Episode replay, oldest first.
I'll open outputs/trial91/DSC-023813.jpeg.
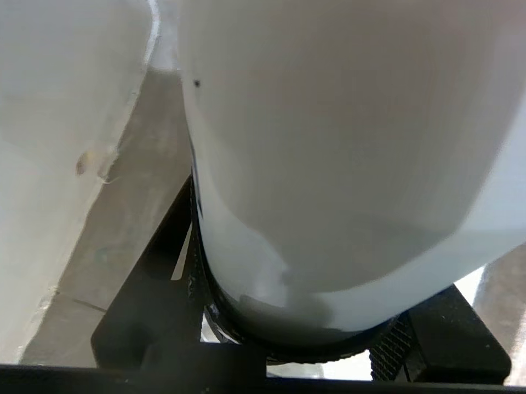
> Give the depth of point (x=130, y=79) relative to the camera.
About 0.296 m.
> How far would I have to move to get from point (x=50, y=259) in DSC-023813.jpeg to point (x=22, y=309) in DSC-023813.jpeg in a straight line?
0.042 m
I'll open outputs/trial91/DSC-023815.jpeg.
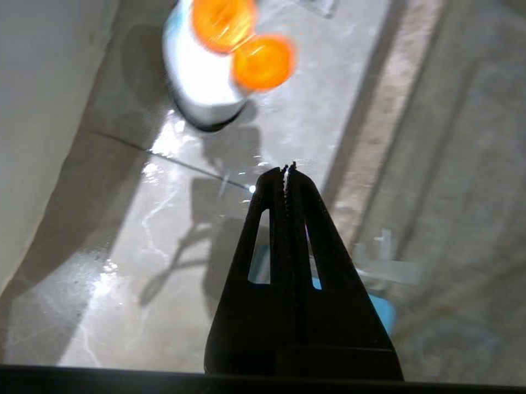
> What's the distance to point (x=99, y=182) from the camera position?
Close to 0.427 m.
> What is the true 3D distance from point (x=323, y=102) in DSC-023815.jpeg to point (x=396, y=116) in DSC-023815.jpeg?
Straight line: 0.105 m.
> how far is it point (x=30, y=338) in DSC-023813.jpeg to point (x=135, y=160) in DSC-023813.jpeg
I get 0.163 m.
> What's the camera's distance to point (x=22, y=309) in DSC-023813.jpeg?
Roughly 0.258 m.
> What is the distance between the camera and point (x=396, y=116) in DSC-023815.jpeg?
The depth is 0.492 m.
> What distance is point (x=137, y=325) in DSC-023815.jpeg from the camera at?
I'd estimate 0.438 m.
